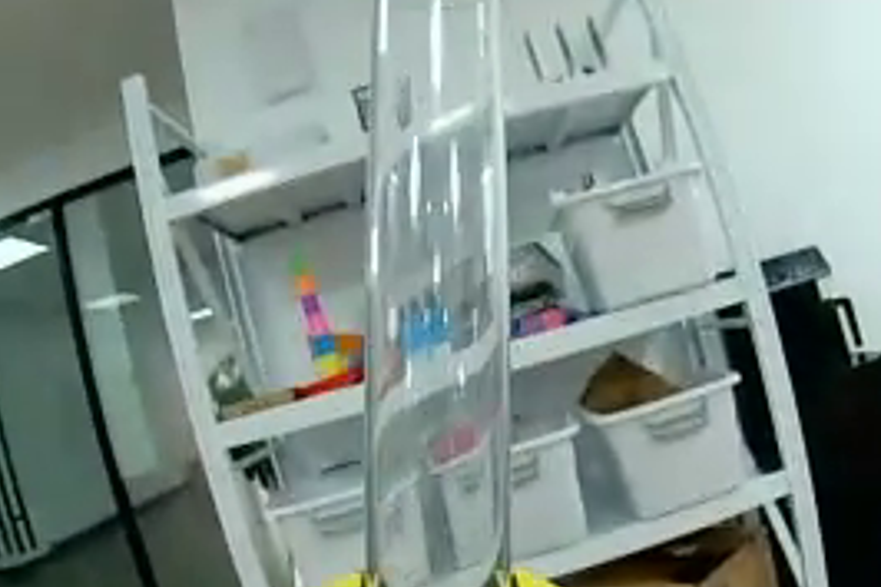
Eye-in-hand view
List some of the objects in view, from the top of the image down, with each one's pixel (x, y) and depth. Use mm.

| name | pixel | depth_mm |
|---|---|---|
| white metal shelf | [253, 200] | 1469 |
| white plastic bin | [644, 237] | 1308 |
| white metal shelf | [339, 406] | 1327 |
| white plastic bin | [673, 452] | 1300 |
| white plastic bin | [544, 499] | 1300 |
| white metal shelf | [611, 538] | 1293 |

